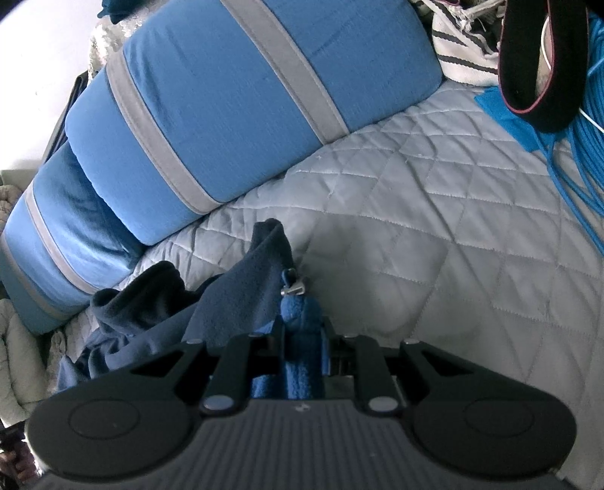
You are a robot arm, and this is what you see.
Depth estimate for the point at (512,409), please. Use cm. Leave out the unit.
4.4
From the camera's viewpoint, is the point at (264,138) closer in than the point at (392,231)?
Nope
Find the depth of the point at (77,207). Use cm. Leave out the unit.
40.3
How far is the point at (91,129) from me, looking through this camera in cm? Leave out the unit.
33.0
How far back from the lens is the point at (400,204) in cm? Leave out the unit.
23.1
